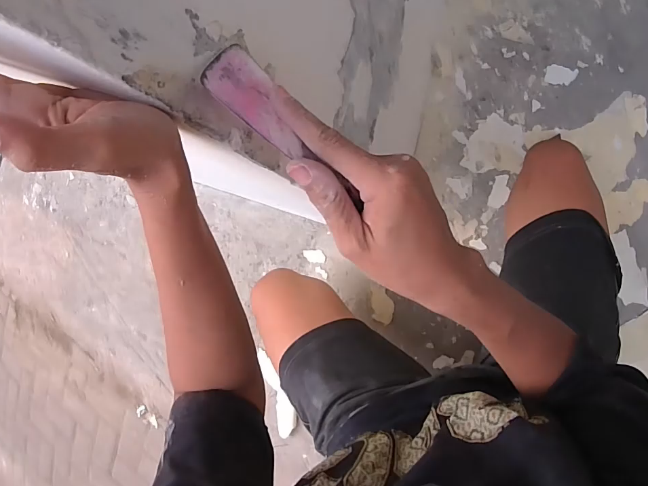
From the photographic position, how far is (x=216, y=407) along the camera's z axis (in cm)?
29.1

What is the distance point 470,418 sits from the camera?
0.29m

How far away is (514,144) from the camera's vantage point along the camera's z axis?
70.6 centimetres

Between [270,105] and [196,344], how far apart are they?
174mm

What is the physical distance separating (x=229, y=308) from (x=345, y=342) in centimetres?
31.8

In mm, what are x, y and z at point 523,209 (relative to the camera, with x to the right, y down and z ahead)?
(271, -41, 516)

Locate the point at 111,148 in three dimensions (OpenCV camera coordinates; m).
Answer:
(-0.085, -0.038, 0.149)

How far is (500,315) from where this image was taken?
0.854 feet

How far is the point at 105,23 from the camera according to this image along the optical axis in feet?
0.45

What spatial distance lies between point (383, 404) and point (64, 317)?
118.8 cm

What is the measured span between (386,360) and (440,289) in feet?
1.21

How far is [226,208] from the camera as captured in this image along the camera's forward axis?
3.262 ft

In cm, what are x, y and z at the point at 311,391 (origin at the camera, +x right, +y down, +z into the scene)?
(-1.4, 20.8, 56.3)

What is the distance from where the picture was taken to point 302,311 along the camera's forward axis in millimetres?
616

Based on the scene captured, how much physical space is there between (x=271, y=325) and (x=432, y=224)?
1.501 ft

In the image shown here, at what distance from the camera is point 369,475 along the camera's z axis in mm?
292

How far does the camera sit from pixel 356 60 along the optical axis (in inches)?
15.31

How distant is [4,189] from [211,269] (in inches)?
69.66
